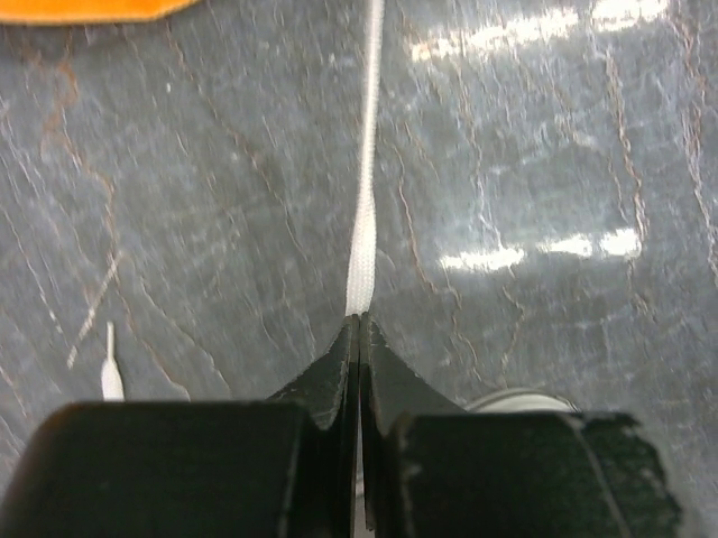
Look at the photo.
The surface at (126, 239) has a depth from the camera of 19.9 centimeters.
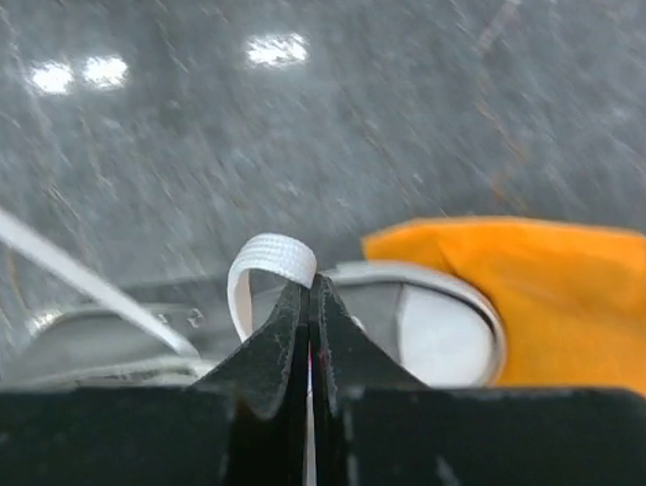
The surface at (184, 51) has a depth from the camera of 29.0 centimeters.
